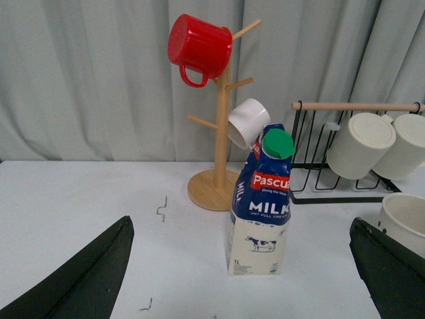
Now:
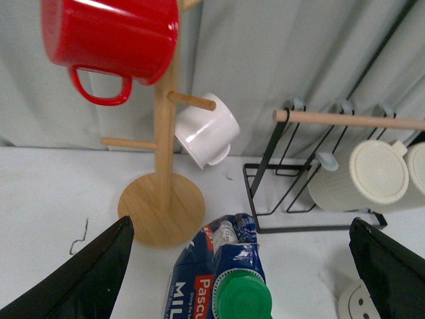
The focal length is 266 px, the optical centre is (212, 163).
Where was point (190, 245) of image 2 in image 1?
[244, 164]
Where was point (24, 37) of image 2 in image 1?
[140, 77]
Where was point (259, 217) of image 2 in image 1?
[294, 192]
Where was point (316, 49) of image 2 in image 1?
[315, 67]
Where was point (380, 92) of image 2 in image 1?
[370, 93]
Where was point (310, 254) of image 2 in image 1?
[339, 216]
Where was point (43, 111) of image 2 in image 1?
[140, 126]
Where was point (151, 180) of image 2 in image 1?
[209, 173]
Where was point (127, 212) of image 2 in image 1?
[194, 190]
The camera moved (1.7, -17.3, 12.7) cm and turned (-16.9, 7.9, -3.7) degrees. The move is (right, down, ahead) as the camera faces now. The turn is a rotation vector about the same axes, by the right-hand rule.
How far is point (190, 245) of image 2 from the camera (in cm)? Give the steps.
Same point in image 1: (244, 164)
Lens distortion: small
Corrected for the turn = (244, 164) rotated by (16.9, -7.9, 3.7) degrees = (210, 84)
Shift in y = 84 - 245 = -161 px
Pixels from centre = 84 - 163 = -79 px
Depth = (focal length * move down - pixels from centre * move ahead) / shift = (266 * (-17.3) - (-79) * 12.7) / (-161) = (-4601.8 - (-1003.3)) / (-161) = -3598.5 / (-161) = 22.4 cm
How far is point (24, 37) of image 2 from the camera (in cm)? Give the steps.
Same point in image 1: (140, 77)
Lens distortion: small
Corrected for the turn = (140, 77) rotated by (16.9, -7.9, 3.7) degrees = (93, -37)
Shift in y = -37 - 37 = -74 px
Pixels from centre = -37 - 163 = -200 px
Depth = (focal length * move down - pixels from centre * move ahead) / shift = (266 * (-17.3) - (-200) * 12.7) / (-74) = (-4601.8 - (-2540)) / (-74) = -2061.8 / (-74) = 27.9 cm
